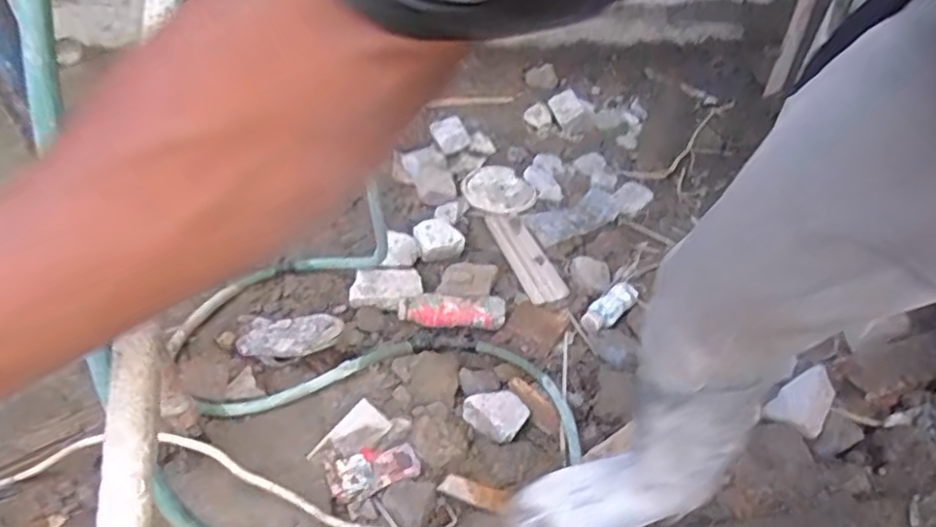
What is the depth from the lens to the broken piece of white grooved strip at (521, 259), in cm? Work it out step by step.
Edge pixels: (497, 215), (553, 302)
Physical size across the view ≈ 21.3 cm
Size in pixels = √((553 - 497)² + (302 - 215)²) = 103 px
Focal length ≈ 670 px
Distance from the camera = focal length · physical size / size in pixels = 670 · 21.3 / 103 = 138.6 cm
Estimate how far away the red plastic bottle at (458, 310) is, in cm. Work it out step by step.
Edge pixels: (397, 309), (505, 313)
Physical size across the view ≈ 19.5 cm
Size in pixels = √((505 - 397)² + (313 - 309)²) = 108 px
Distance from the camera = focal length · physical size / size in pixels = 670 · 19.5 / 108 = 121.0 cm
